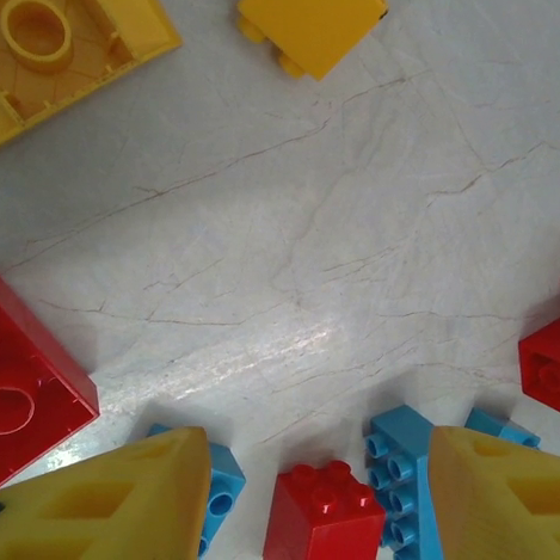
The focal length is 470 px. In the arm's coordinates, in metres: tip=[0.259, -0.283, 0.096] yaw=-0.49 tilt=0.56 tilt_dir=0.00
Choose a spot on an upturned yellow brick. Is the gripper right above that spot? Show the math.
Upturned yellow brick: at (41, 48)
Going straight down, the gripper lands at: (207, 339)
Error right in the image ≈ -0.040 m
Error up in the image ≈ 0.083 m
Image right, in the arm's axes = (cos(yaw), sin(yaw)) = (cos(-0.49), sin(-0.49)) = (0.882, -0.471)
Image up, in the arm's axes = (-sin(yaw), cos(yaw)) = (0.471, 0.882)
Move = error right · image right + error up · image up = -0.040 · (0.882, -0.471) + 0.083 · (0.471, 0.882) = (0.004, 0.092) m
Target = tip + move = (0.259, -0.283) + (0.004, 0.092) = (0.263, -0.191) m
Length of the move = √(0.004² + 0.092²) = 0.092 m
Lined up (within 0.02 m)? 0.092 ≥ 0.02, so no
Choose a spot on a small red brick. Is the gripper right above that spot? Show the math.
Small red brick: at (327, 512)
Going straight down, the gripper lands at: (207, 339)
Error right in the image ≈ 0.032 m
Error up in the image ≈ -0.062 m
Image right, in the arm's axes = (cos(yaw), sin(yaw)) = (cos(-0.49), sin(-0.49)) = (0.882, -0.471)
Image up, in the arm's axes = (-sin(yaw), cos(yaw)) = (0.471, 0.882)
Move = error right · image right + error up · image up = 0.032 · (0.882, -0.471) + (-0.062) · (0.471, 0.882) = (-0.001, -0.070) m
Target = tip + move = (0.259, -0.283) + (-0.001, -0.070) = (0.258, -0.353) m
Length of the move = √((-0.001)² + (-0.070)²) = 0.070 m
Lined up (within 0.02 m)? 0.070 ≥ 0.02, so no
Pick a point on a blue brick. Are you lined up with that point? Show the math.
Blue brick: at (405, 471)
Going straight down, the gripper lands at: (207, 339)
Error right in the image ≈ 0.065 m
Error up in the image ≈ -0.055 m
Image right, in the arm's axes = (cos(yaw), sin(yaw)) = (cos(-0.49), sin(-0.49)) = (0.882, -0.471)
Image up, in the arm's axes = (-sin(yaw), cos(yaw)) = (0.471, 0.882)
Move = error right · image right + error up · image up = 0.065 · (0.882, -0.471) + (-0.055) · (0.471, 0.882) = (0.031, -0.079) m
Target = tip + move = (0.259, -0.283) + (0.031, -0.079) = (0.290, -0.362) m
Length of the move = √(0.031² + (-0.079)²) = 0.085 m
Lined up (within 0.02 m)? 0.085 ≥ 0.02, so no
